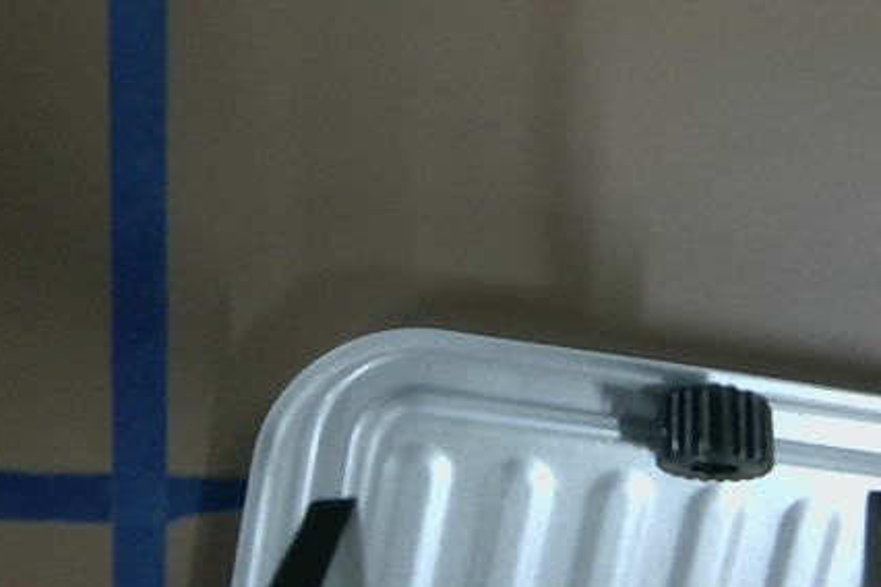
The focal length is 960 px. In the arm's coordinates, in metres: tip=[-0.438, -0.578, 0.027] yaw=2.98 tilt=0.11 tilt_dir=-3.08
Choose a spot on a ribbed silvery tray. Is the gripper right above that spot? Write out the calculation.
Ribbed silvery tray: pixel (530, 544)
Where the gripper would land: (583, 465)
Error right in the picture: about -0.011 m
Error up in the picture: about -0.016 m
Picture right, in the arm's axes = (cos(yaw), sin(yaw)) = (cos(2.98), sin(2.98)) = (-0.987, 0.161)
Picture up, in the arm's axes = (-sin(yaw), cos(yaw)) = (-0.161, -0.987)
Move = error right * picture right + error up * picture up = -0.011 * (-0.987, 0.161) + (-0.016) * (-0.161, -0.987) = (0.013, 0.014) m
New position = tip + move = (-0.438, -0.578) + (0.013, 0.014) = (-0.425, -0.564) m
Length of the move = sqrt(0.013^2 + 0.014^2) = 0.019 m
Lined up (within 0.02 m)? 0.019 < 0.02, so yes
